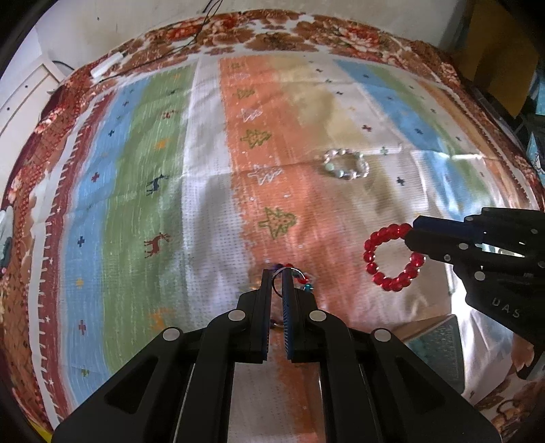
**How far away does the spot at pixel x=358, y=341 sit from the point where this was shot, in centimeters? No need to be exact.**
Its depth is about 7 cm.

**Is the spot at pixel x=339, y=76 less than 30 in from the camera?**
yes

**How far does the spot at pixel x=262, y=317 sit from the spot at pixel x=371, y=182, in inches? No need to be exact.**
I'd say 10 in.

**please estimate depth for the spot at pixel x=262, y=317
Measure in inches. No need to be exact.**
Close to 3 in.

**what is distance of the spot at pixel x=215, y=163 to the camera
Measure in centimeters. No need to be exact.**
About 26 cm from the camera.

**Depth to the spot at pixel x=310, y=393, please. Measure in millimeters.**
Maybe 152 mm.

